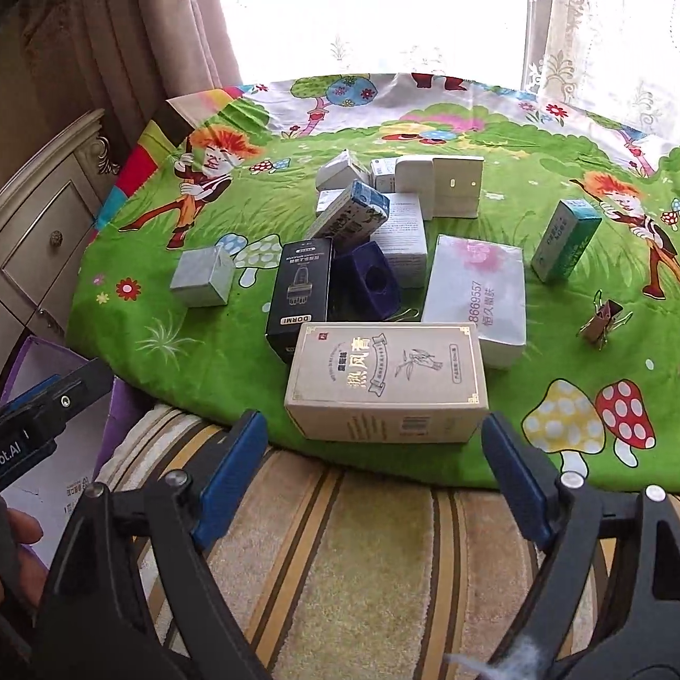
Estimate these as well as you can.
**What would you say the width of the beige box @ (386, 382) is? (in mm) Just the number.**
66

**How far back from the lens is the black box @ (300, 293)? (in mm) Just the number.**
201

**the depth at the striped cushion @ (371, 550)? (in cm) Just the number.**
12.2

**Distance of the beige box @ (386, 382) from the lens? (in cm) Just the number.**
14.8

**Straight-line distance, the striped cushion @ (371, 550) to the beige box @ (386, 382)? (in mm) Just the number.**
81

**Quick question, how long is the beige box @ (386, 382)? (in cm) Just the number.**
9.6

